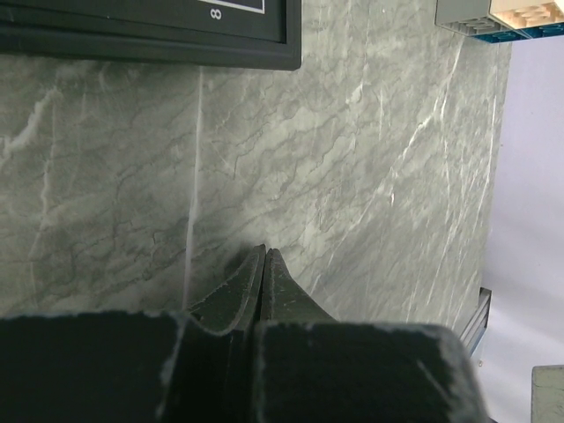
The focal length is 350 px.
Please determine how far apart the spot at pixel <326, 277> and the spot at pixel <95, 386> are. Report lengths in cm. No need to be exact.
=> My estimate is 17 cm.
How much distance separates the camera from the spot at pixel <108, 101> (cm)? No need to be exact.
=> 10 cm from the camera.
Hey, which is nearer the camera, the spot at pixel <95, 386> or the spot at pixel <195, 264>?
=> The spot at pixel <95, 386> is closest.
Identify whichever of the spot at pixel <499, 323> and the spot at pixel <438, 62> lies farther from the camera.
=> Looks like the spot at pixel <499, 323>.
How far does the camera sit from the spot at pixel <326, 277> (cm)? No need to be exact.
=> Somewhere near 20 cm.
